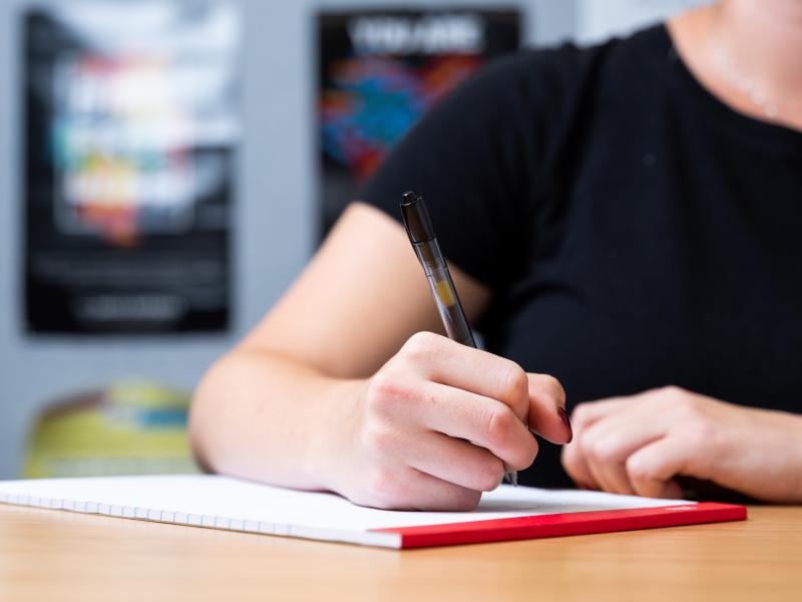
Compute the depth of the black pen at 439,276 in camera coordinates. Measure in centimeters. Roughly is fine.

Around 78 cm.

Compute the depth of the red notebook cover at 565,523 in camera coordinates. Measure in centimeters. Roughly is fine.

Around 70 cm.

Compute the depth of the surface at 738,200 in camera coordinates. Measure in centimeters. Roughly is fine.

Around 106 cm.

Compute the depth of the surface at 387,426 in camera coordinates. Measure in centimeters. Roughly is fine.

Around 75 cm.

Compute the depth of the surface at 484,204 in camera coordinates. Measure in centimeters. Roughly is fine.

Around 106 cm.

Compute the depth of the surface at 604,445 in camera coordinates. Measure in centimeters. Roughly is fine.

Around 84 cm.

